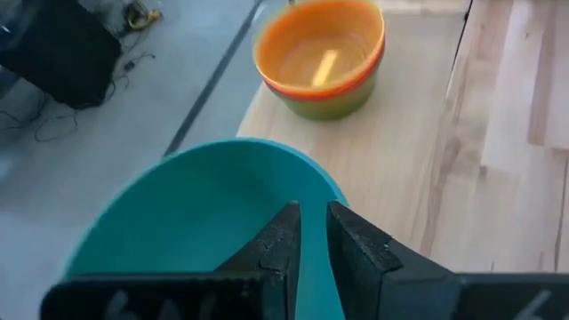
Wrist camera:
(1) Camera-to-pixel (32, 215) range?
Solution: 184.3 cm
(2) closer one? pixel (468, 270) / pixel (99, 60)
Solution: pixel (468, 270)
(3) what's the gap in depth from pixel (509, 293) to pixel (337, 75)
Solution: 25.3 cm
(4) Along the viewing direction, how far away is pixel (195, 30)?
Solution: 213.5 cm
